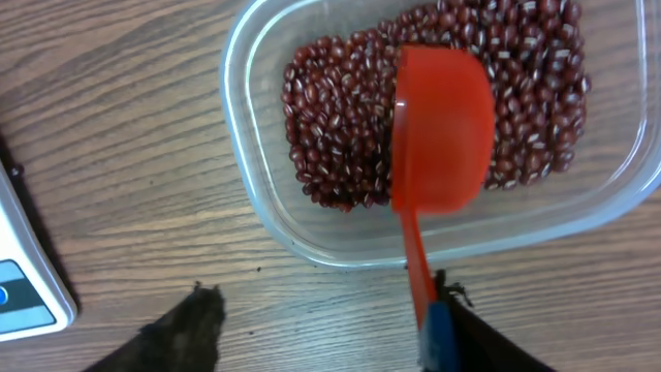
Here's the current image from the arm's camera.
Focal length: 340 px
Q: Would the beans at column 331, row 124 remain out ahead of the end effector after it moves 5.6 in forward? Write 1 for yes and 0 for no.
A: 0
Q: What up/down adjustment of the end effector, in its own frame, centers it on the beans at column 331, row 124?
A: It's 2.8 cm up in the gripper's frame.
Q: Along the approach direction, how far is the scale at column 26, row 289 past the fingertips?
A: About 10.1 cm.
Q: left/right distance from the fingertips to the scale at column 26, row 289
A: Roughly 20.4 cm left for the scale at column 26, row 289.
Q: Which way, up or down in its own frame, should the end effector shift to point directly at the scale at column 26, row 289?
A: It's down.
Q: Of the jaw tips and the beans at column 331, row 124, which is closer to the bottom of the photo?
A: The jaw tips are closer to the bottom edge than the beans at column 331, row 124.
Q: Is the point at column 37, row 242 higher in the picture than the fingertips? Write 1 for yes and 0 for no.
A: 1.
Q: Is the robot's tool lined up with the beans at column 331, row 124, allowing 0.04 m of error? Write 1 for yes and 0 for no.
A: 1
